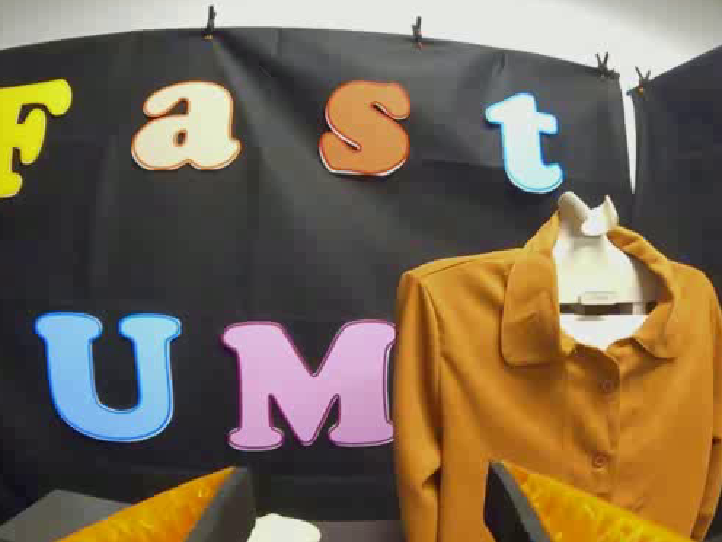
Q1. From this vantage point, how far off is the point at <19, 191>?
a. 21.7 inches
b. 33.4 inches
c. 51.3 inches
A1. b

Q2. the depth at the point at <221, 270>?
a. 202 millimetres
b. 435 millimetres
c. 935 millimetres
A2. c

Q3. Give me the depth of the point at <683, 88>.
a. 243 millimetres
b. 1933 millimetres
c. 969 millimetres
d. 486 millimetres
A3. c

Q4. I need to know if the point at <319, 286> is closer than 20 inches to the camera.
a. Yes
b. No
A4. b

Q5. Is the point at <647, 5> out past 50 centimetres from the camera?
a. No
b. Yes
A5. b

